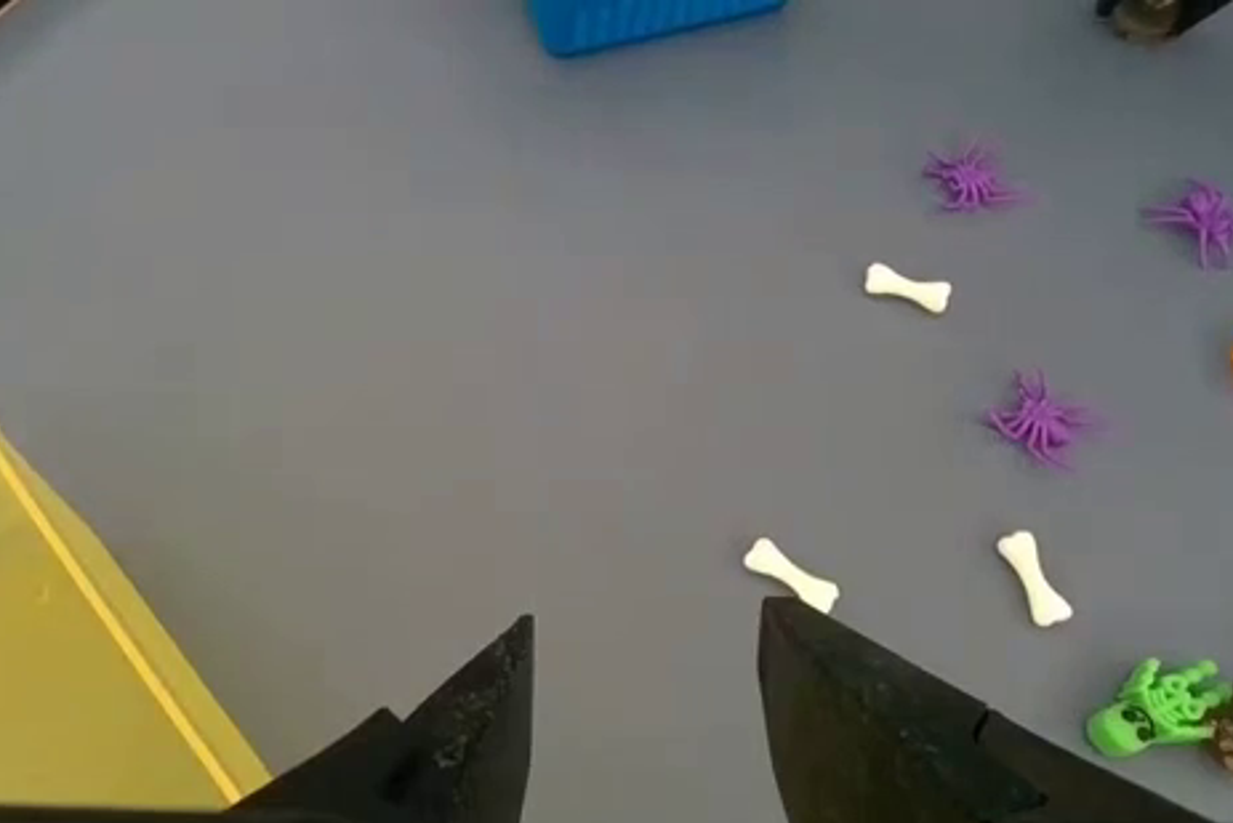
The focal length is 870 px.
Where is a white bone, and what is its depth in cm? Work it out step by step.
Position in the image: (1050, 611)
Edge pixels: (1011, 533), (1055, 621)
Span in pixels = sqrt((1055 - 1011)^2 + (621 - 533)^2) = 98 px
True span ≈ 2.5 cm
Distance = focal length * true span / span in pixels = 870 * 2.5 / 98 = 22.2 cm
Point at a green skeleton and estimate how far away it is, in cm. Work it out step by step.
Position in the image: (1157, 715)
Edge pixels: (1148, 658), (1165, 742)
Span in pixels = sqrt((1165 - 1148)^2 + (742 - 658)^2) = 86 px
True span ≈ 2.0 cm
Distance = focal length * true span / span in pixels = 870 * 2.0 / 86 = 20.2 cm
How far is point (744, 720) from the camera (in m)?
0.214
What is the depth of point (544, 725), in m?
0.213
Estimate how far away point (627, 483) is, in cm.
23.7
